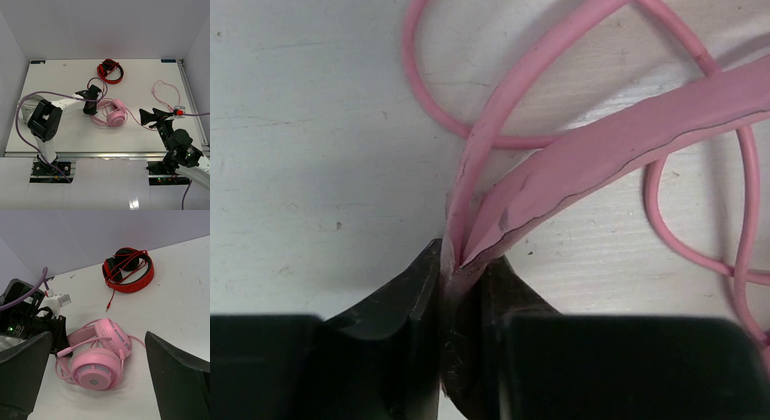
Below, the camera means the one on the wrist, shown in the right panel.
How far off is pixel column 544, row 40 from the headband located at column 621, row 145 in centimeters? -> About 4.1 centimeters.
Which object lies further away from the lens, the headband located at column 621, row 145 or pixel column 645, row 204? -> Pixel column 645, row 204, by depth.
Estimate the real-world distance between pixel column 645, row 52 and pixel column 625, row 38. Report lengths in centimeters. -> Roughly 0.8 centimeters.
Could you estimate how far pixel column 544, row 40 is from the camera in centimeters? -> Roughly 11.7 centimeters from the viewpoint.
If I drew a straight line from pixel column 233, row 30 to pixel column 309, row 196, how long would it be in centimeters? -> Roughly 5.5 centimeters in a straight line.
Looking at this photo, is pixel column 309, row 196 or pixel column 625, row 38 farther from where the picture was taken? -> Pixel column 309, row 196 is the farther one.
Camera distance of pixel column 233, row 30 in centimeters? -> 11.3 centimeters from the camera.
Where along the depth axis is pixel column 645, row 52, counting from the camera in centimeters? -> Around 12.0 centimeters.
